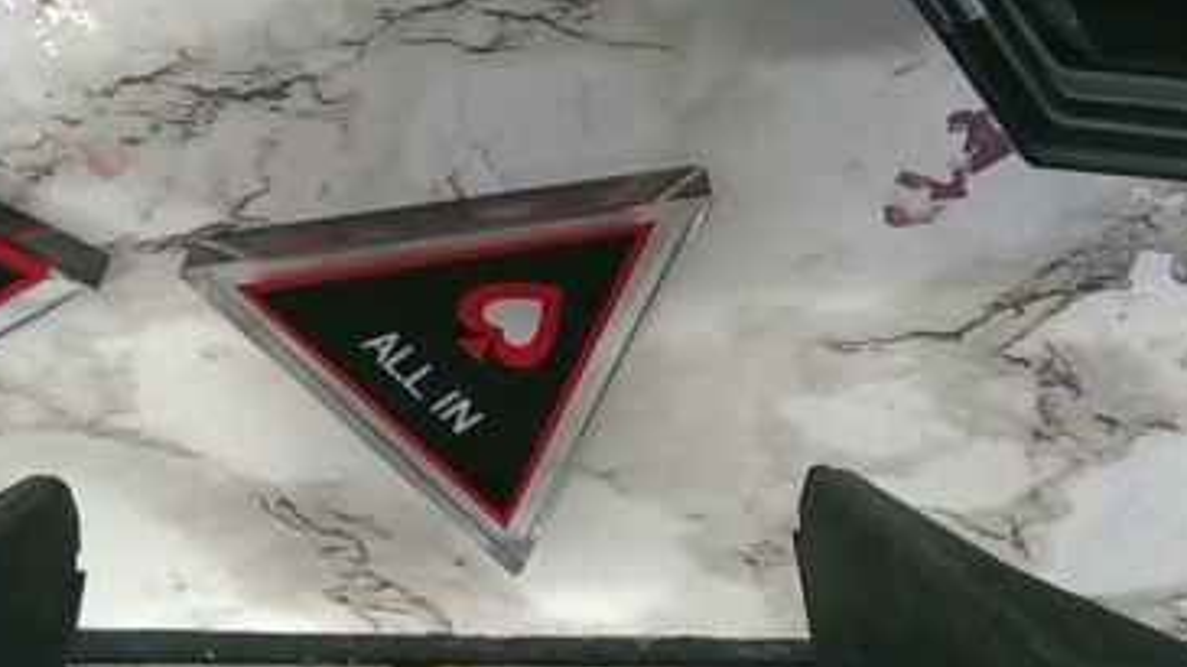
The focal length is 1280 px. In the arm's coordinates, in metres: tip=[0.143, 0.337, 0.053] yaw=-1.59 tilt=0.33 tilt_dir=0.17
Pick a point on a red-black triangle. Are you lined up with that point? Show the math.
Red-black triangle: pixel (466, 346)
Spot straight below the gripper: (462, 350)
Offset right in the image: about 0.000 m
Offset up in the image: about 0.000 m
Image right, in the arm's axes = (cos(yaw), sin(yaw)) = (cos(-1.59), sin(-1.59)) = (-0.019, -1.000)
Image up, in the arm's axes = (-sin(yaw), cos(yaw)) = (1.000, -0.019)
Move = offset right * image right + offset up * image up = 0.000 * (-0.019, -1.000) + 0.000 * (1.000, -0.019) = (0.000, 0.000) m
Target = tip + move = (0.143, 0.337) + (0.000, 0.000) = (0.143, 0.337) m
Length of the move = sqrt(0.000^2 + 0.000^2) = 0.000 m
Lined up (within 0.02 m)? 0.000 < 0.02, so yes
